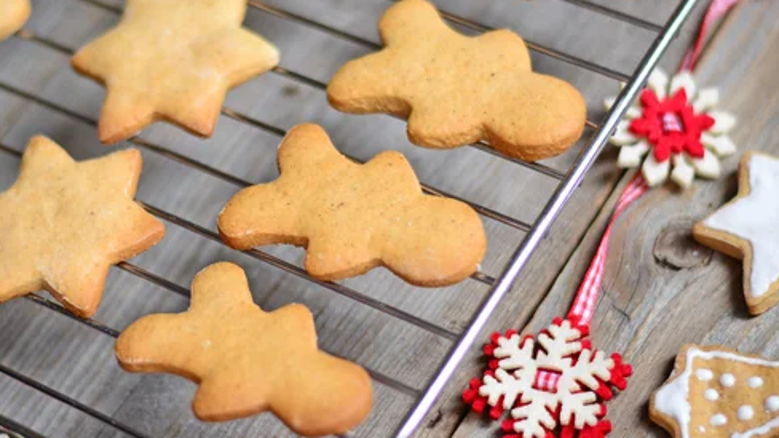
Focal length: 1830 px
est. distance the gingerbread cookie seen at <355, 215> to the tree cookie with white dots seen at <743, 402> - 5.2 inches
physical length of the gingerbread cookie seen at <355, 215> - 3.1 inches
